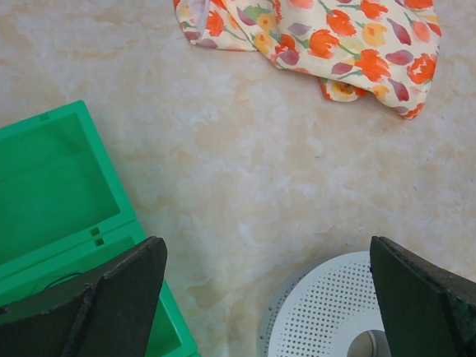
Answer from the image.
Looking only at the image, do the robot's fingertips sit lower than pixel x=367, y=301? No.
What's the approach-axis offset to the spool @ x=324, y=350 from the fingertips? Around 1.8cm forward.
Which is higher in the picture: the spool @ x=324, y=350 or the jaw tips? In the picture, the jaw tips appear higher than the spool @ x=324, y=350.
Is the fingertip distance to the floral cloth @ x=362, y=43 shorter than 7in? No.
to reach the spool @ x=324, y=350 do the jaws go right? Yes.
